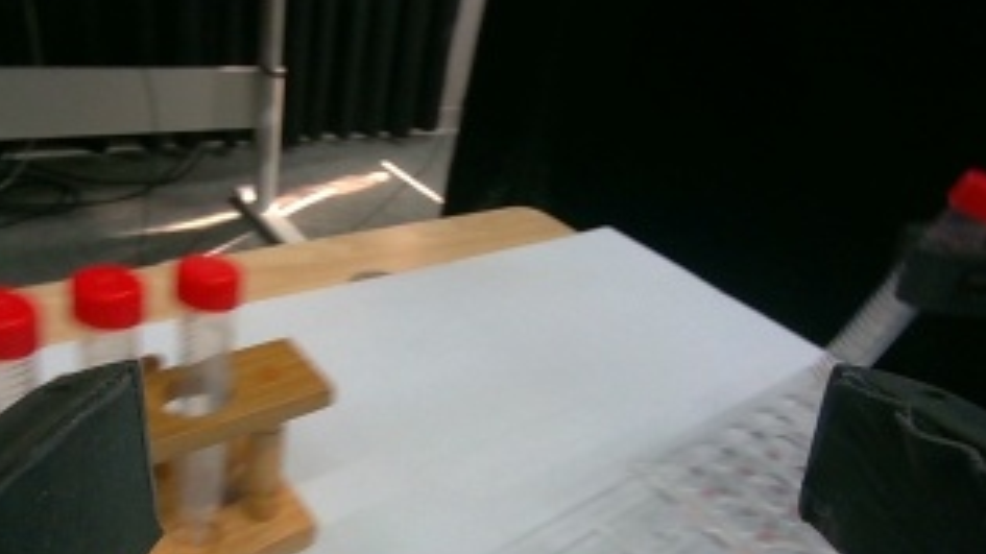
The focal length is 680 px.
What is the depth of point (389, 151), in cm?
244.0
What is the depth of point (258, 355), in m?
0.25
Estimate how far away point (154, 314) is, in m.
0.43
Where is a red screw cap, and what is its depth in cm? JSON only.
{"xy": [208, 273], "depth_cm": 20.2}
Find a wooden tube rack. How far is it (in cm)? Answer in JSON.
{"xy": [264, 530], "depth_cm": 27.4}
